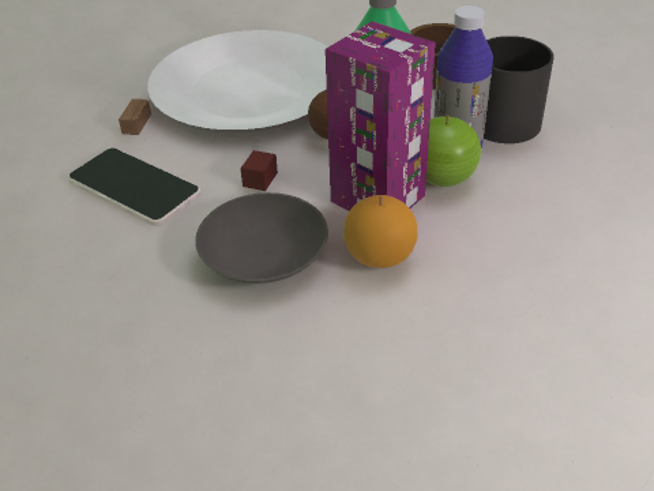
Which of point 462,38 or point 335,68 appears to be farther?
point 462,38

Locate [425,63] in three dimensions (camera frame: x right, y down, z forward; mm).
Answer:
(91, -168, 697)

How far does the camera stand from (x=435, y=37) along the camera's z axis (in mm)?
1017

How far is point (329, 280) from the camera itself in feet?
2.383

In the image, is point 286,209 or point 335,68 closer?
point 335,68

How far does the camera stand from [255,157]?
83.2 centimetres

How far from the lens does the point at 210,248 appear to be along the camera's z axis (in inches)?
29.31

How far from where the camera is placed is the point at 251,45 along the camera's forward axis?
3.463 feet

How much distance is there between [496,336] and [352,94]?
0.254 metres

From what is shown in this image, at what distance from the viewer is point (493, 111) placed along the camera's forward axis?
86.0 cm

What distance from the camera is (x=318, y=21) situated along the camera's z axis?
3.719 feet

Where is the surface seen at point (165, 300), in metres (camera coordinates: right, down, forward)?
(-0.151, 0.051, 0.713)

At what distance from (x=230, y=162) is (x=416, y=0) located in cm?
48.6

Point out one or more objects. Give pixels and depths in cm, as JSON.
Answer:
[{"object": "block", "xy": [135, 116], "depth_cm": 91.1}, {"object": "plate", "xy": [240, 79], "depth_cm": 100.4}, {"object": "bottle", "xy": [465, 71], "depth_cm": 79.0}]

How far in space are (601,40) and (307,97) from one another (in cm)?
43.4

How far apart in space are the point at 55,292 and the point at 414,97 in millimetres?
388

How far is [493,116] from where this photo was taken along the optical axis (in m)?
0.865
